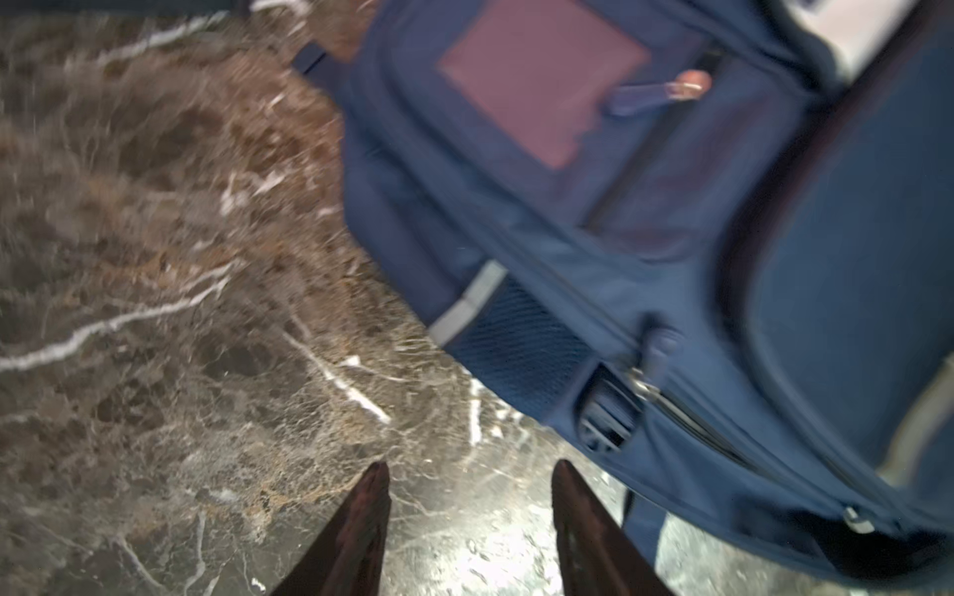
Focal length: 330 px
Spin the picture half a turn in its own plane. Which side of the zip at x=677, y=112 is the silver strip at x=462, y=313 on then, right or left?
Right.
If you ran np.flipud on the photo, which side would the big soft navy-blue fabric backpack at x=654, y=218 appear on, right or left?
Right.
To shift a zoomed-in viewing window from the silver strip at x=462, y=313 over to the zip at x=677, y=112, would the window move left or right?
Right.
Moving the big soft navy-blue fabric backpack at x=654, y=218 away from the photo's centre by pushing: which side is the pusher on, right or left?
Left.
Reading the image from its top edge downward, does the zip at x=677, y=112 come after the silver strip at x=462, y=313?
No.
